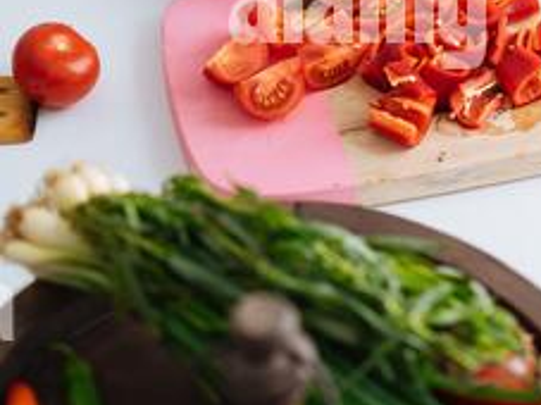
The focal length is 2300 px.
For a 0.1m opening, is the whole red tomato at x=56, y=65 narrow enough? Yes.
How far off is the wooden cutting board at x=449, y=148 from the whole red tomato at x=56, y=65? 0.29m.
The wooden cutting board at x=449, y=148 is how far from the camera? 1.67m.
